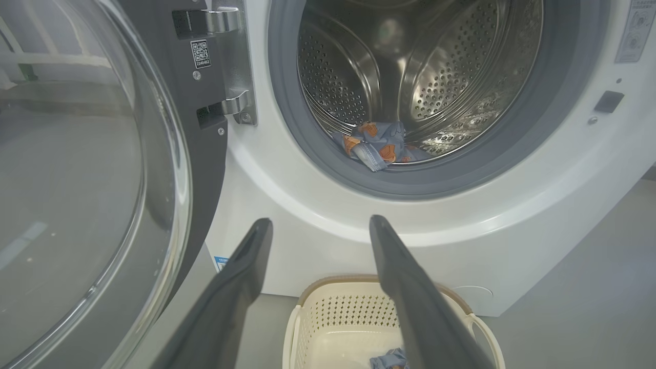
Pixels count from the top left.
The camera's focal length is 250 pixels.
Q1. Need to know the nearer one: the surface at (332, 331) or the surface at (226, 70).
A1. The surface at (226, 70).

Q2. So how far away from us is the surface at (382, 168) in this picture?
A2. 37.9 centimeters.

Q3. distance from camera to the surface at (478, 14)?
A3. 48.2 centimeters.

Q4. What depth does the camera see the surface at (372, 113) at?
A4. 60.4 centimeters.

